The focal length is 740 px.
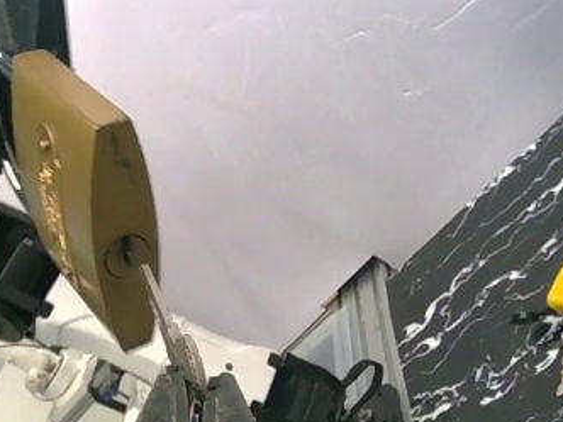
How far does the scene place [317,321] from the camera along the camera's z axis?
0.96m

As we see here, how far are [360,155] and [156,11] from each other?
272 mm

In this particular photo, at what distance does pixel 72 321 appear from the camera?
1.878 ft

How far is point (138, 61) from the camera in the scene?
80.4cm

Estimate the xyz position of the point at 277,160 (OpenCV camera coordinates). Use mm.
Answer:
(-8, -57, 858)

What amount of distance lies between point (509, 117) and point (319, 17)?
0.23 meters

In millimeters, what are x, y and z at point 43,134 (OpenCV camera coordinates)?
(-62, -20, 187)

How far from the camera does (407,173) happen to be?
863mm

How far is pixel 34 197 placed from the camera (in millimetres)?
206

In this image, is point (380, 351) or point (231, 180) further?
point (231, 180)

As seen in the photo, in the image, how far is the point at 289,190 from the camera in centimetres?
87.6

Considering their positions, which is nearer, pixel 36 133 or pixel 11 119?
pixel 36 133

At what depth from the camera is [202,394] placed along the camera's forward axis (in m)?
0.13

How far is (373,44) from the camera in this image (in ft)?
2.62

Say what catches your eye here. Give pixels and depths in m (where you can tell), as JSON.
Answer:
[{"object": "key", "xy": [167, 322]}, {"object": "lock", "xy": [80, 199], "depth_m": 0.175}]

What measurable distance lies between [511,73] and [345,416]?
40.9 centimetres

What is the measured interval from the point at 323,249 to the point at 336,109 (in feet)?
0.59

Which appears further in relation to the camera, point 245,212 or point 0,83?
point 245,212
